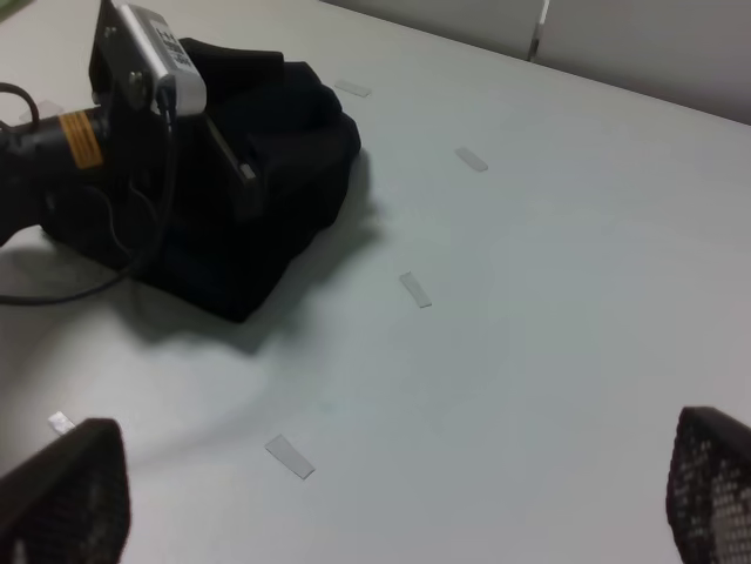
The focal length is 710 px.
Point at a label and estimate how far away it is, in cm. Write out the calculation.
Position in the image: (76, 126)
Opposite edges: (72, 113), (92, 167)
Size in pixels = sqrt((92 - 72)**2 + (167 - 113)**2) = 58 px
Physical size ~ 2.9 cm
Depth = focal length * physical size / size in pixels = 710 * 2.9 / 58 = 35.5 cm
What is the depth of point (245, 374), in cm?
41.9
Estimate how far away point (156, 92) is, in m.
0.33
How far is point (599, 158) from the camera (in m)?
0.58
